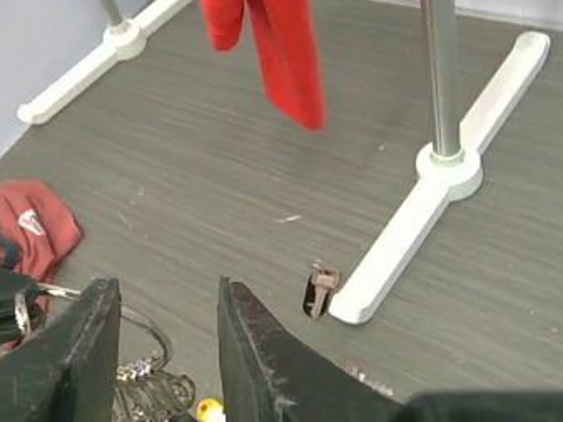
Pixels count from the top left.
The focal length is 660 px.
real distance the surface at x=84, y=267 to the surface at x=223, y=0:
364 mm
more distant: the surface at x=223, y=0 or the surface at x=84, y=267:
The surface at x=84, y=267
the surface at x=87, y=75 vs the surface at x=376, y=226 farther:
The surface at x=87, y=75
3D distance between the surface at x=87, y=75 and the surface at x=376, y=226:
467 mm
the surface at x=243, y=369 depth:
94 mm
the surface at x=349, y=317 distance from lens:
574 mm
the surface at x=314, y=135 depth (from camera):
734 mm
